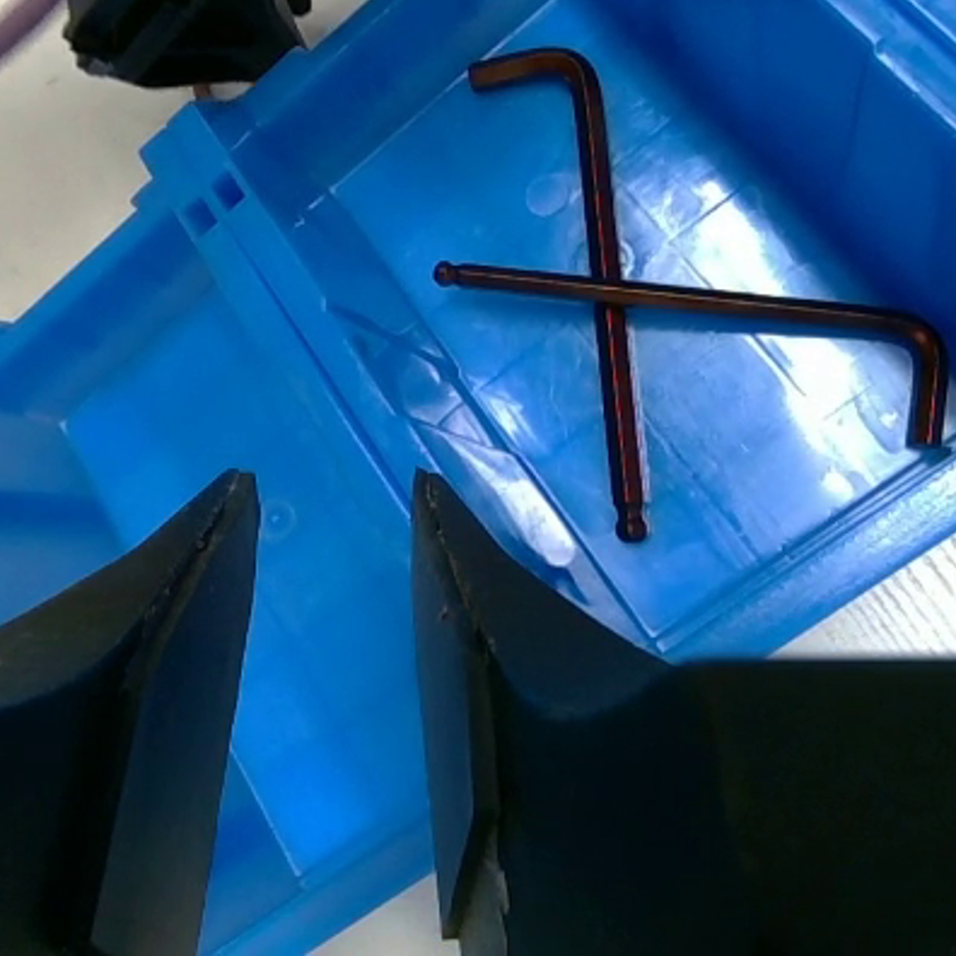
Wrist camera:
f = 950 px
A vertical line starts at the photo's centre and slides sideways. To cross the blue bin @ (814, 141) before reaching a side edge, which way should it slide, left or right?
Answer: Right.
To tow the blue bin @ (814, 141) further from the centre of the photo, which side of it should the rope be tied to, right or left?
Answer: Right.
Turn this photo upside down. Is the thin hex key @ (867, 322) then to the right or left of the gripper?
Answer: Left.
